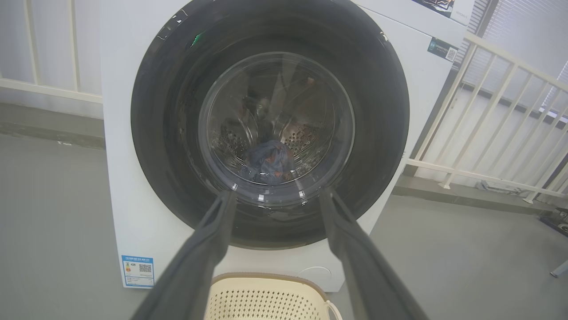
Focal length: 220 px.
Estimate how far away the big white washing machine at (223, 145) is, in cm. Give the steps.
Real span ~ 57.6 cm
Opposite edges: (106, 145), (413, 145)
Span in the image = 413 - 106 = 307 px
Distance = focal length * real span / span in the image = 220 * 57.6 / 307 = 41.3 cm
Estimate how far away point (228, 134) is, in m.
0.421
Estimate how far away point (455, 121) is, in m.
1.213
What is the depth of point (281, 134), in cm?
46.5
